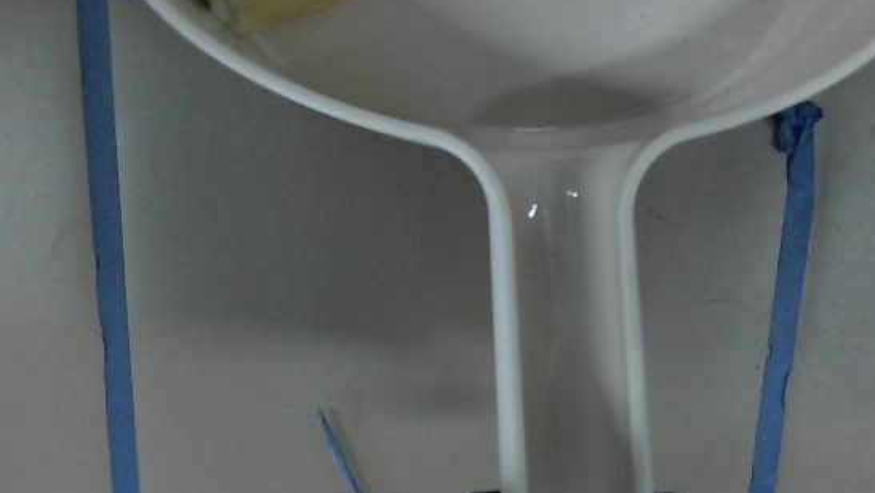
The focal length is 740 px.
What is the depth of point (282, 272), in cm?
25.8
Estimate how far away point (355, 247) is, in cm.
25.7
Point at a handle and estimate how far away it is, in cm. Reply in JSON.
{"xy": [578, 490], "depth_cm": 15.6}
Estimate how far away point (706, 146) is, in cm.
25.3
